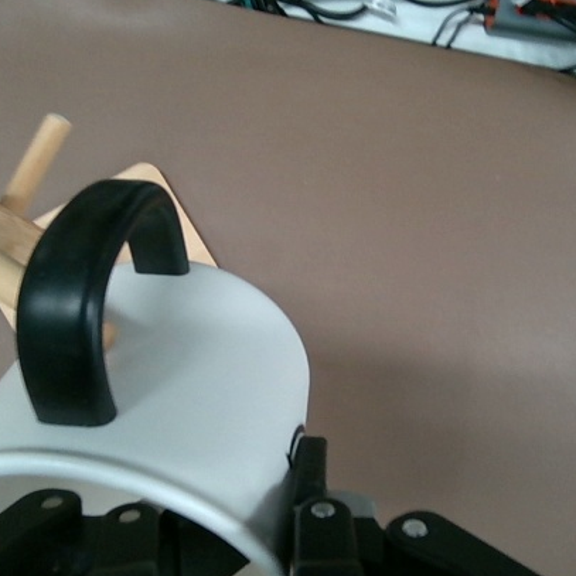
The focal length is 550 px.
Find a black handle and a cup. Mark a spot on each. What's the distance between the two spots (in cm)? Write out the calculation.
Black handle: pixel (115, 211), depth ≈ 11.4 cm
Cup: pixel (181, 423), depth ≈ 11.9 cm
Gap across the image ≈ 4.7 cm
Depth gap = 11.9 − 11.4 = 0.5 cm
Distance = √(gap across the image² + depth gap²) = √(4.7² + 0.5²) = 4.7 cm
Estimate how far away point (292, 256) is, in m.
0.471
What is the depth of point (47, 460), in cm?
10.5
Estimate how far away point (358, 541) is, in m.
0.112
